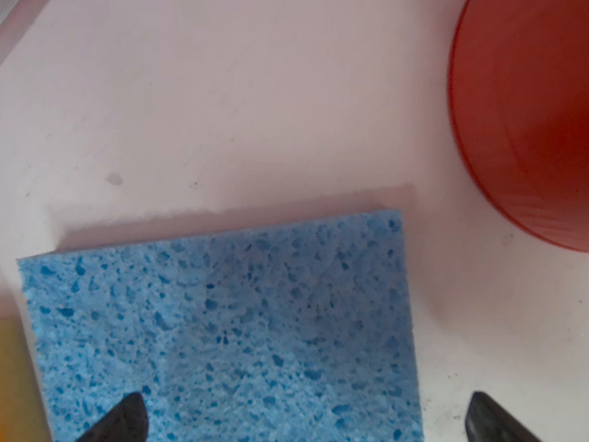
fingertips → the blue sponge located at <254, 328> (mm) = 27
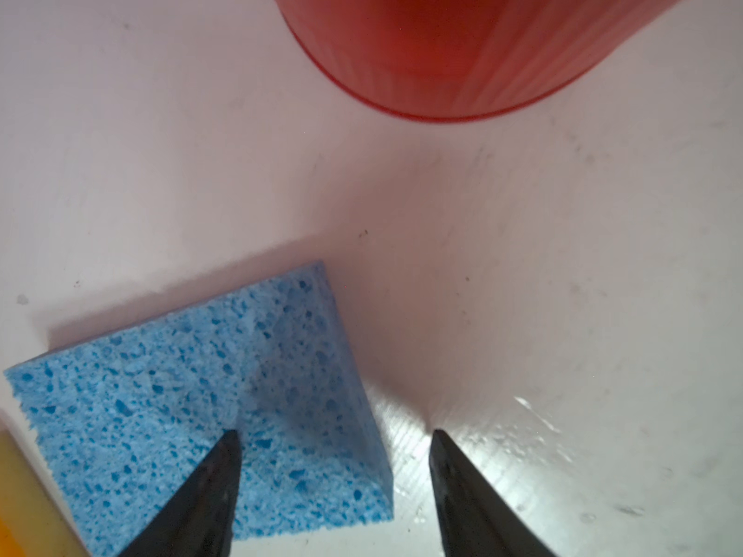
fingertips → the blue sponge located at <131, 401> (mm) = 68
